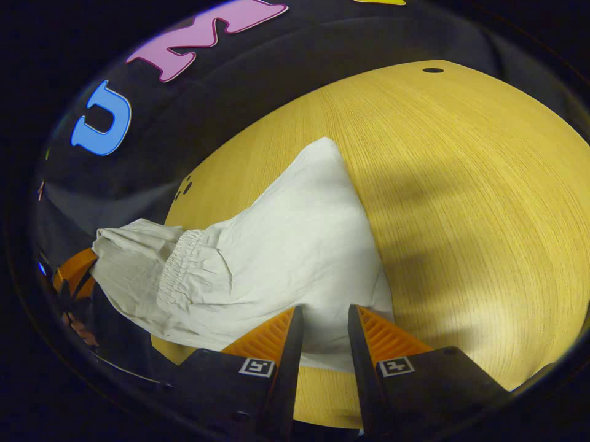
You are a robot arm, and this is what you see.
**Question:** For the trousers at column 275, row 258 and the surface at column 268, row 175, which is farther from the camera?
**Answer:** the surface at column 268, row 175

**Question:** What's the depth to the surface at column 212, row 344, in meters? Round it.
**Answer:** about 0.20 m

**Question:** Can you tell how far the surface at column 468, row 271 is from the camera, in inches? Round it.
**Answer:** about 4 in

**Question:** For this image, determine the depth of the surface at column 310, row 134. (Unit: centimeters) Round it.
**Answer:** about 35 cm

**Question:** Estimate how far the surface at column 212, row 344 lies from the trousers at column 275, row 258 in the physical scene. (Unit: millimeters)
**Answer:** about 176 mm

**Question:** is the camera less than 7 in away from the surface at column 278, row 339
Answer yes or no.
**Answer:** yes

